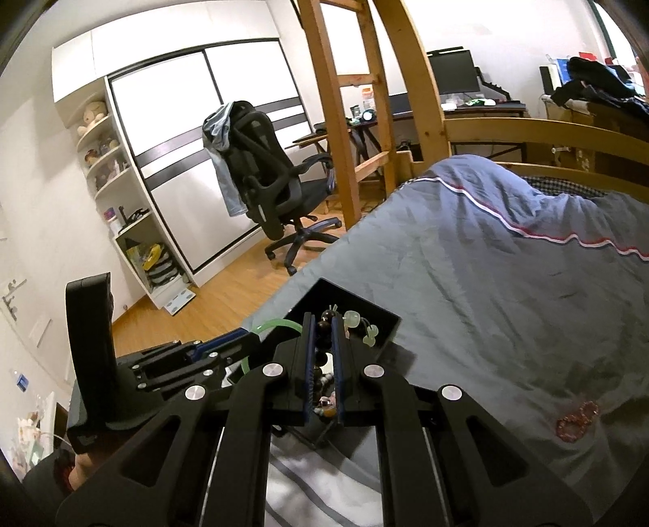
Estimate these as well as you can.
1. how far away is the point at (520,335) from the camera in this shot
0.24 m
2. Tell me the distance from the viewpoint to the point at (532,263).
0.31 m
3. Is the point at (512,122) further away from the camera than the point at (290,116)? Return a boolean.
False
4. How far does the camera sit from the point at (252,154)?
1.25 m
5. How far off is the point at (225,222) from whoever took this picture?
2.01 m
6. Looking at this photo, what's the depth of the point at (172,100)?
1.42 m
